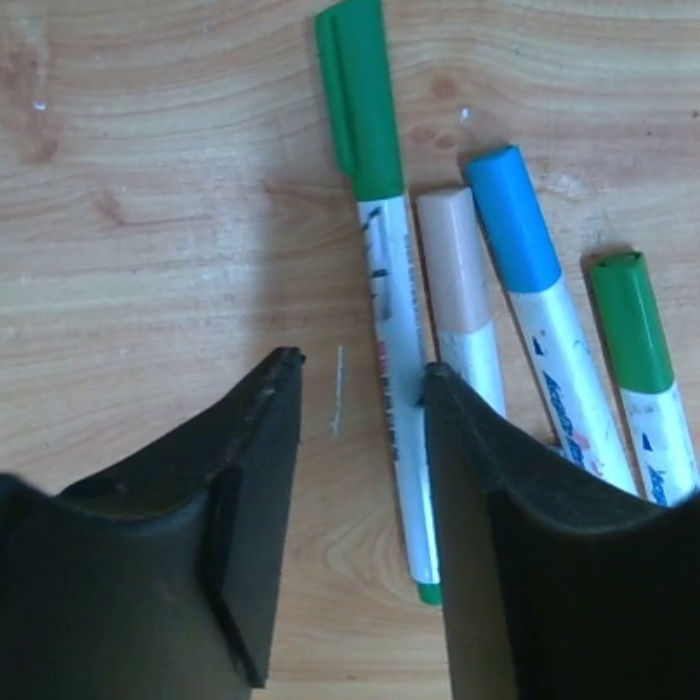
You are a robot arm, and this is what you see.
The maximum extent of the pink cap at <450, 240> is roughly 0.031 m.
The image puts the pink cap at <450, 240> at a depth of 0.145 m.
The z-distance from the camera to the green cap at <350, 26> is 0.130 m.
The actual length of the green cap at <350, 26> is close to 0.039 m.
